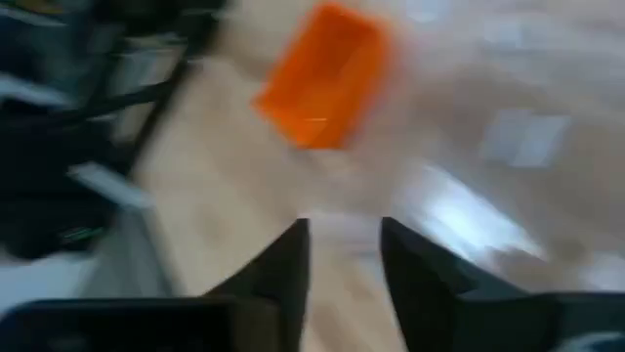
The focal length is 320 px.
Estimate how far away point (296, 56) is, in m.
0.416
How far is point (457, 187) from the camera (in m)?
0.305
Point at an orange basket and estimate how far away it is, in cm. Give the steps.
Pixel: (327, 75)
Edges: (287, 48), (374, 106)
Size in pixels = sqrt((374 - 287)^2 + (106 - 48)^2) = 105 px
Actual size: about 13.7 cm
Distance from the camera = focal length * actual size / size in pixels = 320 * 13.7 / 105 = 41.8 cm
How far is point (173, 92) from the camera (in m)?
0.668
